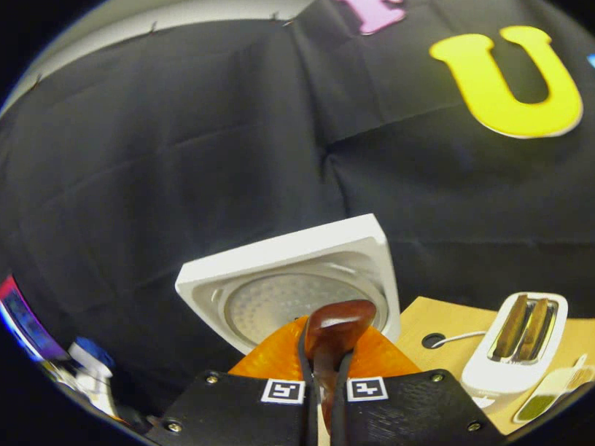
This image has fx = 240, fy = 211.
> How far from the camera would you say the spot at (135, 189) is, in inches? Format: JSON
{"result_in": 23.2}
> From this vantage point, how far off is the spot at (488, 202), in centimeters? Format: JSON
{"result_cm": 38.3}
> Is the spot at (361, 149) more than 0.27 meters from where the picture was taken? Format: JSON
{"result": true}
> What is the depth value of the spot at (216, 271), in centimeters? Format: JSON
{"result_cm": 19.7}
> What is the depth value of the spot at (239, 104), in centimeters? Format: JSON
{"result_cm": 69.3}
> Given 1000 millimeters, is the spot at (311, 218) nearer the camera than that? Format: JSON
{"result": true}
